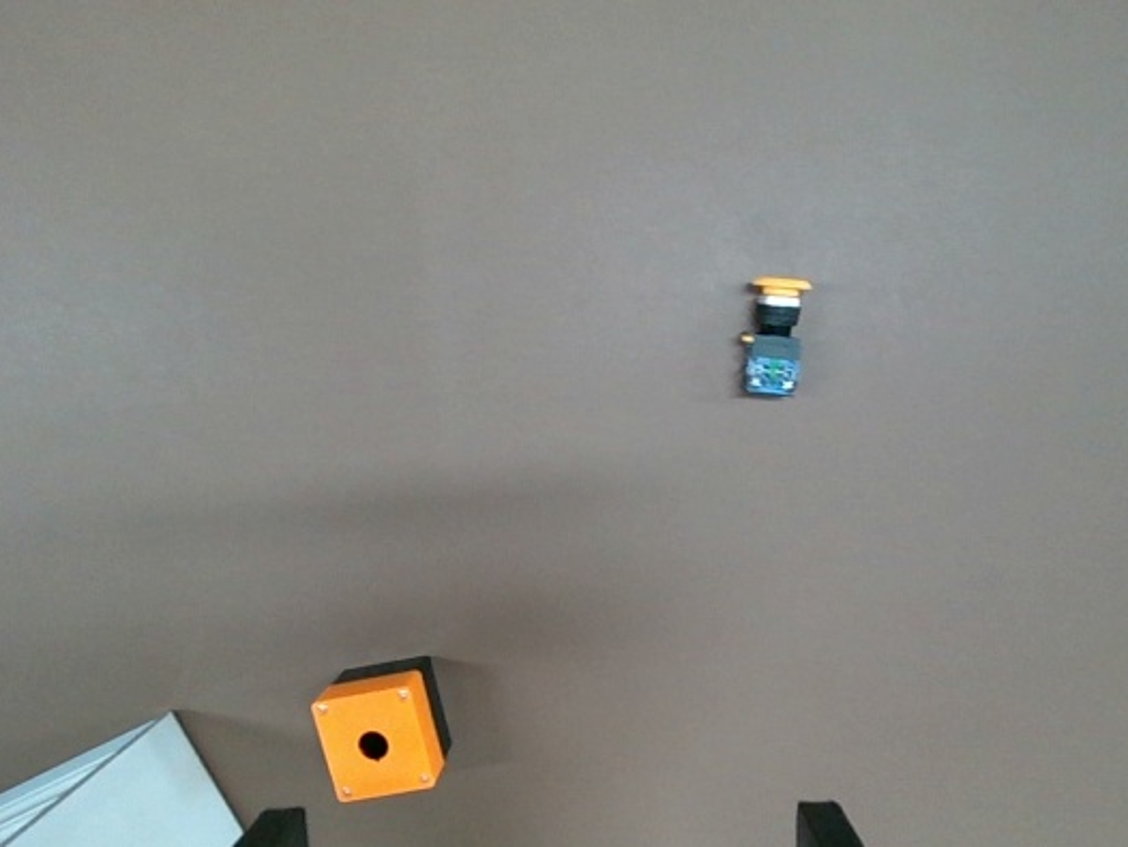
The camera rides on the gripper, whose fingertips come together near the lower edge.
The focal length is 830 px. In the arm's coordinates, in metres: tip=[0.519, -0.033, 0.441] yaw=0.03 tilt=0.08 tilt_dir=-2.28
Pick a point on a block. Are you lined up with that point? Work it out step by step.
Block: pixel (380, 717)
Going straight down, the gripper lands at: (621, 491)
Offset right in the picture ~ -0.167 m
Offset up in the picture ~ -0.148 m
Picture right, in the arm's axes = (cos(yaw), sin(yaw)) = (cos(0.03), sin(0.03)) = (1.000, 0.030)
Picture up, in the arm's axes = (-sin(yaw), cos(yaw)) = (-0.030, 1.000)
Move = offset right * picture right + offset up * picture up = -0.167 * (1.000, 0.030) + (-0.148) * (-0.030, 1.000) = (-0.163, -0.153) m
New position = tip + move = (0.519, -0.033) + (-0.163, -0.153) = (0.356, -0.186) m
Distance to move = sqrt((-0.163)**2 + (-0.153)**2) = 0.224 m
Lined up (within 0.02 m)? 0.224 >= 0.02, so no
